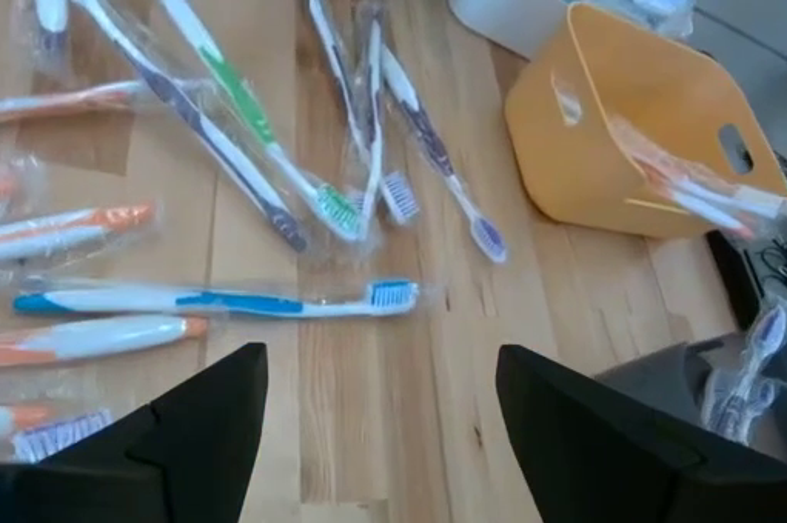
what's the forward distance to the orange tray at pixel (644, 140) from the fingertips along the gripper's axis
268 mm

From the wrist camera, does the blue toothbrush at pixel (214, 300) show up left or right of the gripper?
Left

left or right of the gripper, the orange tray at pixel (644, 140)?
Right

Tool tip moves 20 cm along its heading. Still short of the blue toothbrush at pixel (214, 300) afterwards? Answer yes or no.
No

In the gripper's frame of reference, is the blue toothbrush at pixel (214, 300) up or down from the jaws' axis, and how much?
33 mm down

